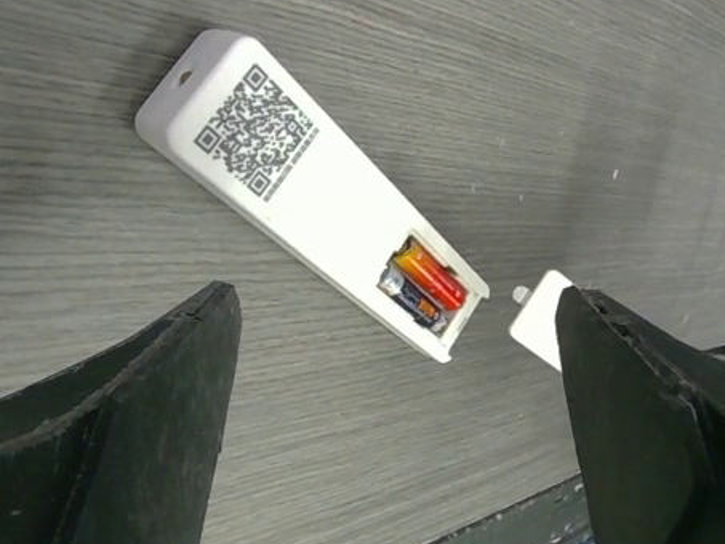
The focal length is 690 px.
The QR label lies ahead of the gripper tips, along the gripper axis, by 1.9 inches.
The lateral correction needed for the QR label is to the left.
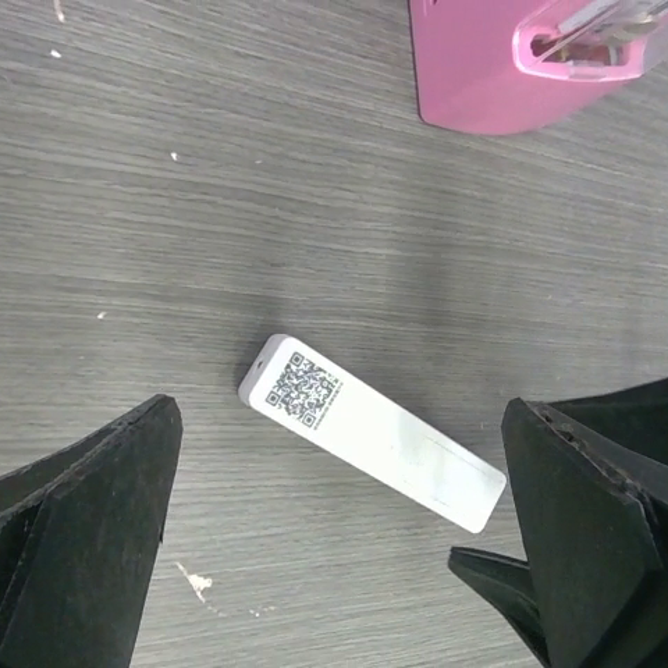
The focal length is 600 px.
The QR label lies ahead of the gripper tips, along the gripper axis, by 2.7 inches.
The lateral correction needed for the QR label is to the left.
